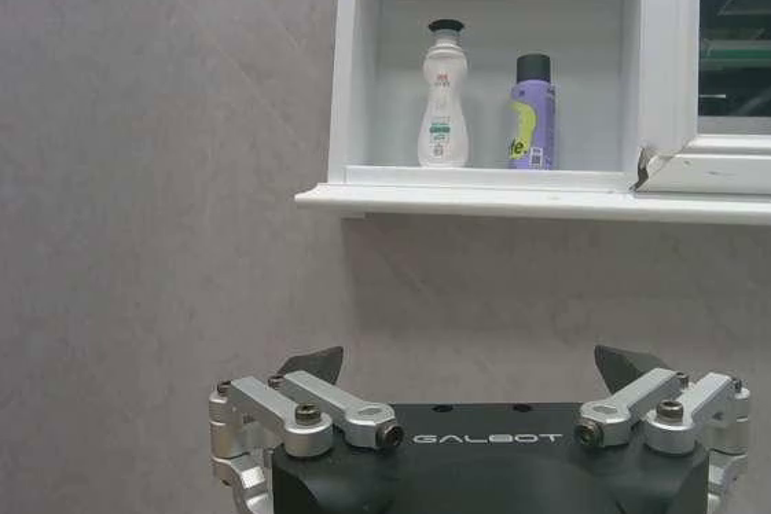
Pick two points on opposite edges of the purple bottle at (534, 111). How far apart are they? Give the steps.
Physical span: about 4.0 cm
Edge pixels: (513, 111), (554, 111)
Span in the image = 554 - 513 = 41 px
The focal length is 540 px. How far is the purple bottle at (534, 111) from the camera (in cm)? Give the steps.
Distance from the camera = focal length * physical span / span in the image = 540 * 4.0 / 41 = 52.7 cm
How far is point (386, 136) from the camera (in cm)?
59.0
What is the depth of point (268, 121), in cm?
61.4
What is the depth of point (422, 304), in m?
0.577
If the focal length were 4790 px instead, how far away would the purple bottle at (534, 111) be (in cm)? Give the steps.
Distance from the camera = focal length * physical span / span in the image = 4790 * 4.0 / 41 = 467.3 cm
